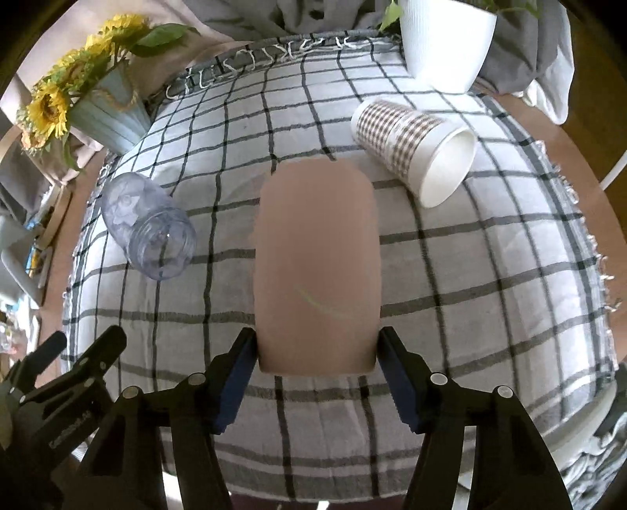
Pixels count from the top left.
### Which is at a greater distance from the camera, the houndstooth paper cup at (427, 151) or the plain tan cup at (316, 282)?
The houndstooth paper cup.

### Could you tell me whether the plain tan cup at (316, 282) would fit into a gap 13 centimeters wide? (Y/N)
Y.

### How far away does the checked cloth at (493, 287) sit from the point where this was shot? Round it.
Around 15 centimeters.

### How long would a straight line from the checked cloth at (493, 287) to the houndstooth paper cup at (427, 151) be? Round it.
Around 11 centimeters.

